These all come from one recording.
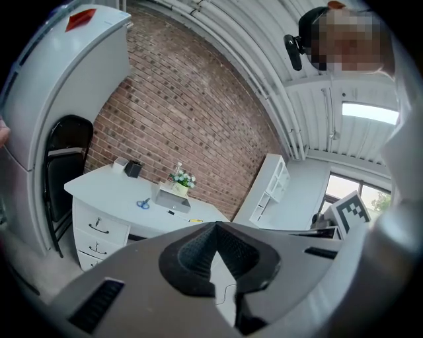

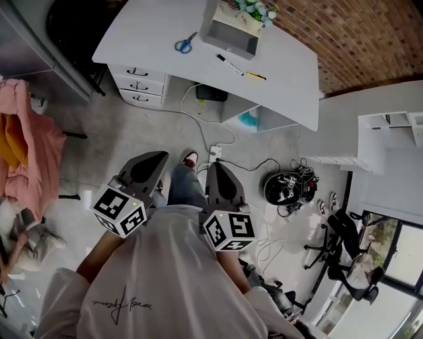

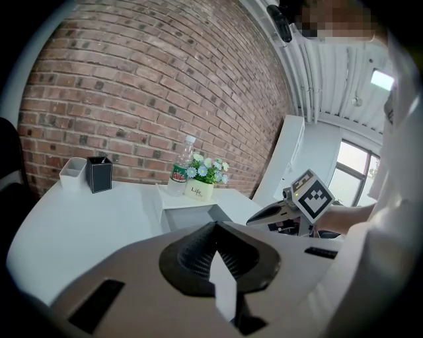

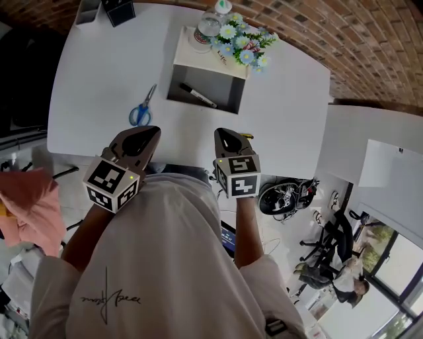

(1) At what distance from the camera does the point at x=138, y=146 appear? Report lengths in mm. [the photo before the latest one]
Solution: ~401 millimetres
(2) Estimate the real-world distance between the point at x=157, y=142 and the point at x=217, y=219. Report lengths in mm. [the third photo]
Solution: ~463 millimetres
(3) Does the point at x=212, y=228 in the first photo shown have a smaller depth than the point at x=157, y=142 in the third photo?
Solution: yes
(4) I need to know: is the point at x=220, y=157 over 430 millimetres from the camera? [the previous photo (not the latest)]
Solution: yes
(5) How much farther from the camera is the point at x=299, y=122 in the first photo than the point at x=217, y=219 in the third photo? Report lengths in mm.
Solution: 1044 millimetres
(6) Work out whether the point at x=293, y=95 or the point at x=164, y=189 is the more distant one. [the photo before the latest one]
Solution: the point at x=293, y=95
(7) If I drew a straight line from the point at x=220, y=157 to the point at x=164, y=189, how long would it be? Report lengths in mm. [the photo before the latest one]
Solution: ~498 millimetres
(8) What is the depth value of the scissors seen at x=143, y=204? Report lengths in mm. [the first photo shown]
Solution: ~456 millimetres
